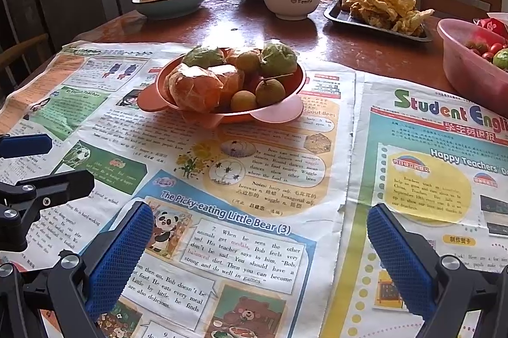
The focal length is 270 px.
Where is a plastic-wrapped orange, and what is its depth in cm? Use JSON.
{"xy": [194, 88], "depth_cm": 20.2}
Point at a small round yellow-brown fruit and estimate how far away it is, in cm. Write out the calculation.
Position in the image: (268, 92)
Edges: (255, 96), (283, 86)
Apparent size = sqrt((283 - 255)**2 + (96 - 86)**2) = 30 px
Real size ~ 2.5 cm
Distance = focal length * real size / apparent size = 270 * 2.5 / 30 = 22.5 cm
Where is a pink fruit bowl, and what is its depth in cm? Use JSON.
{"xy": [150, 100], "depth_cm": 24.0}
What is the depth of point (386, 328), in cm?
11.2
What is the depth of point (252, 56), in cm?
25.5
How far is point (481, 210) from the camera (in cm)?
15.8
